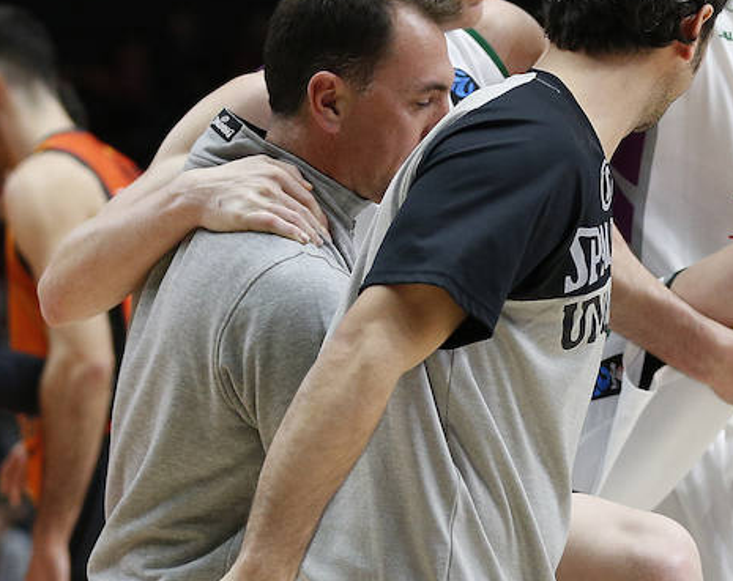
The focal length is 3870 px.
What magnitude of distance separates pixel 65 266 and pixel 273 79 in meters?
0.65

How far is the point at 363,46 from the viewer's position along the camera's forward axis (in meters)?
5.70

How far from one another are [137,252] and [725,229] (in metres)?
2.10

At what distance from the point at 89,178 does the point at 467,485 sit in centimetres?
517

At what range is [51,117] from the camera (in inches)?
435

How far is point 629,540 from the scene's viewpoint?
6.14m

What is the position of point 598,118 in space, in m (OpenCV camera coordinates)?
(0.34, -0.25, 5.59)

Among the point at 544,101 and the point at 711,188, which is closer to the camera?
the point at 544,101

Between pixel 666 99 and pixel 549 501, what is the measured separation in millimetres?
769

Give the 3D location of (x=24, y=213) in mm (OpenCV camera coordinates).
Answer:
(-893, -202, 10145)

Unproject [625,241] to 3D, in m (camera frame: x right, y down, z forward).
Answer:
(0.52, -0.10, 7.78)

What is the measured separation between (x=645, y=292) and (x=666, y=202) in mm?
829

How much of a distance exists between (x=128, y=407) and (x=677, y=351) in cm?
144

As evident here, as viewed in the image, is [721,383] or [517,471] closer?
[517,471]

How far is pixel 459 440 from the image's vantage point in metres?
5.21

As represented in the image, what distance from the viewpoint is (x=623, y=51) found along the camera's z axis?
18.7 feet

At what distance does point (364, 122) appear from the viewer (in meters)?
5.80

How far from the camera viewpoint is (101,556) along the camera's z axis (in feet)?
20.4

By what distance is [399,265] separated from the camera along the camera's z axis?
16.0ft

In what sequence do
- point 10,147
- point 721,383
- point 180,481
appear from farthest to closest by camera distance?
point 10,147, point 721,383, point 180,481

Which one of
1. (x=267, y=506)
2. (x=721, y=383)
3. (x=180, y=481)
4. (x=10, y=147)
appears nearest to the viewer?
(x=267, y=506)

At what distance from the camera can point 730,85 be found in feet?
25.8

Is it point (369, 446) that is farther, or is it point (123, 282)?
point (123, 282)
